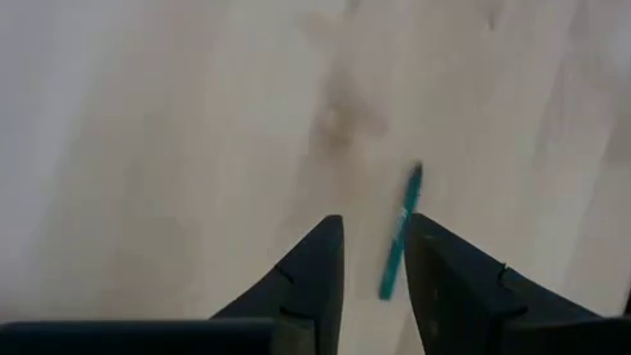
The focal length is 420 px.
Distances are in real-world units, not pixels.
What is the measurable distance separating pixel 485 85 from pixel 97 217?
0.258 metres

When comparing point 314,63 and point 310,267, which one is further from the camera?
point 314,63

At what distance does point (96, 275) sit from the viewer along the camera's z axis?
0.265m

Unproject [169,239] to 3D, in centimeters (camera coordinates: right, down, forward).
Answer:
(-9.0, 3.8, 26.5)

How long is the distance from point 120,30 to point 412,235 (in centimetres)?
23.8

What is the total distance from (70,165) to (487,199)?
0.863 feet

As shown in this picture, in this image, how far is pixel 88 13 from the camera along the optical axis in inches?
10.12

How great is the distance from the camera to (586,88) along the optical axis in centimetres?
26.5

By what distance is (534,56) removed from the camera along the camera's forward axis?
26.3 centimetres

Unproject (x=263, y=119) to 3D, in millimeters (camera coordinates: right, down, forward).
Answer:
(-32, -36, 262)

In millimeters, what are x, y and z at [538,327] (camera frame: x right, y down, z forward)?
(25, 17, 46)

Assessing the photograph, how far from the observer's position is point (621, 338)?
0.034 meters

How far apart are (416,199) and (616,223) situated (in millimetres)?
138

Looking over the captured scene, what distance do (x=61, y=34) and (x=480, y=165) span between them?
0.901 ft

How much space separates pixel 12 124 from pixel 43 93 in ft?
0.087

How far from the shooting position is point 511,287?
6.6 centimetres

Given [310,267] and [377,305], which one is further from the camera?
[377,305]

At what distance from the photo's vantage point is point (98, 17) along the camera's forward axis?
0.844 feet

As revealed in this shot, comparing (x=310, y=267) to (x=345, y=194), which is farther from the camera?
(x=345, y=194)

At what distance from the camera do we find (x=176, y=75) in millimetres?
260

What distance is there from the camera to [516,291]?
64 mm
